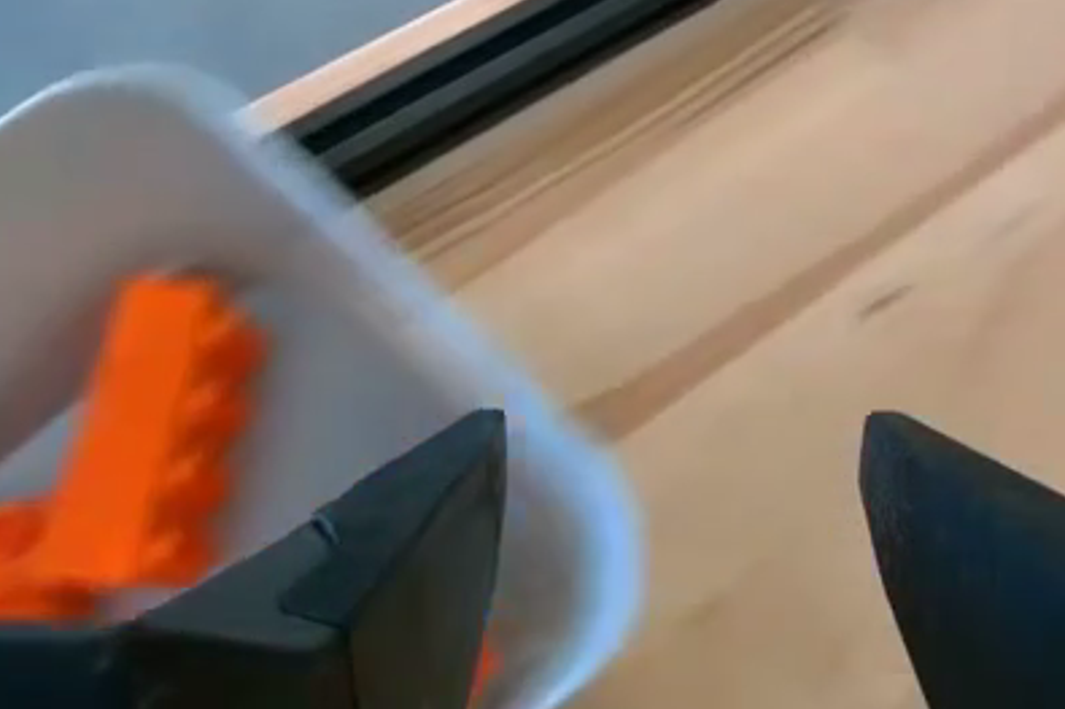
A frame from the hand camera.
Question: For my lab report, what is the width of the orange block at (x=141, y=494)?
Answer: 0.031 m

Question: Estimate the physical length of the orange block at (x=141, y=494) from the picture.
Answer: 0.066 m

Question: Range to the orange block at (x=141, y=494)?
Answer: 0.181 m

